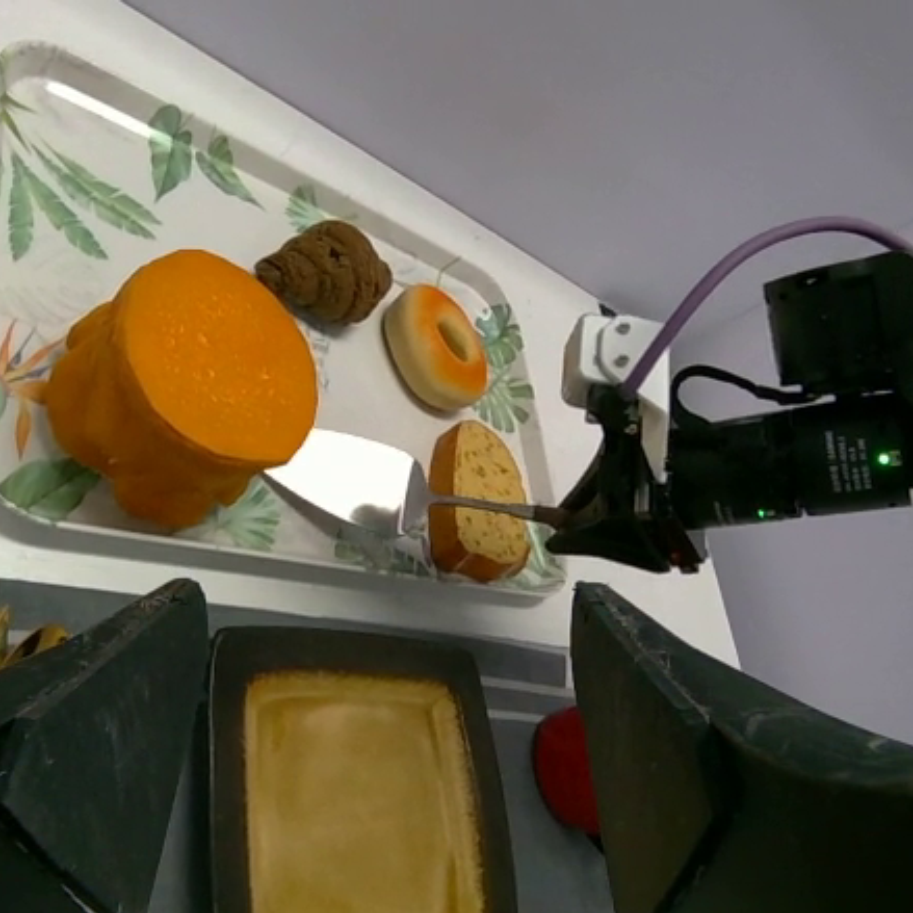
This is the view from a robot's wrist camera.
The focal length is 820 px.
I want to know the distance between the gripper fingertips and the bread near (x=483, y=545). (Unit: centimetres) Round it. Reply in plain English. From the fingertips, the distance to the bread near (x=483, y=545) comes to 42 cm.
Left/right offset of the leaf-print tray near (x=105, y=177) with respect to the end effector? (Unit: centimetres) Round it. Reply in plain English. Centering the tool tip on the leaf-print tray near (x=105, y=177) calls for a sideways translation of 18 cm left.
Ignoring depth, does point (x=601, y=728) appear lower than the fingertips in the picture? Yes.
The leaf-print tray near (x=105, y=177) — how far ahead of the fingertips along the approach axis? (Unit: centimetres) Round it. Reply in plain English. Along the gripper's pointing direction, the leaf-print tray near (x=105, y=177) lies ahead of the fingertips by 38 cm.
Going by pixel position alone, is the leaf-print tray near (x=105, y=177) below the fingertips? No.
